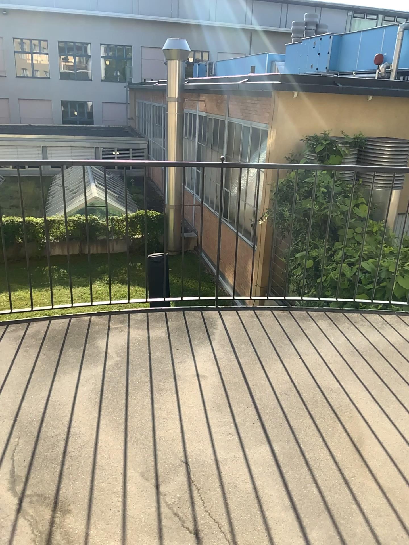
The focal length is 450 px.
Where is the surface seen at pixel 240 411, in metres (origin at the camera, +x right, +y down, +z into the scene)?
(0.17, 0.68, 2.22)

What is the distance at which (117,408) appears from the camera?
219cm

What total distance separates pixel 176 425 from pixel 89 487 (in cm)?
48

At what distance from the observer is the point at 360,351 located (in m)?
2.77

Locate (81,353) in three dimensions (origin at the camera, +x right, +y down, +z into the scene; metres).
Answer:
(-0.72, 0.48, 2.62)

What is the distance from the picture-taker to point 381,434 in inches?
83.0

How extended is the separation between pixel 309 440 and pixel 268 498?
40 centimetres

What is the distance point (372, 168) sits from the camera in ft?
10.0

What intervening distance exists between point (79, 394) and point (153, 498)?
744mm

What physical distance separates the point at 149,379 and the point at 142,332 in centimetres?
52

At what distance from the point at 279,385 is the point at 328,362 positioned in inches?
15.7

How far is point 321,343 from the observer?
2.86 metres

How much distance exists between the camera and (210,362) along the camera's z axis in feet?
8.58

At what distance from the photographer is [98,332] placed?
2867 mm

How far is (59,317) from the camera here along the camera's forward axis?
3.02 m

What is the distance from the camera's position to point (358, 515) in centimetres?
169

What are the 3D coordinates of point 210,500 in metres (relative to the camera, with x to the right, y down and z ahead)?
(0.02, 0.87, 1.72)

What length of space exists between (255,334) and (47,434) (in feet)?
4.68
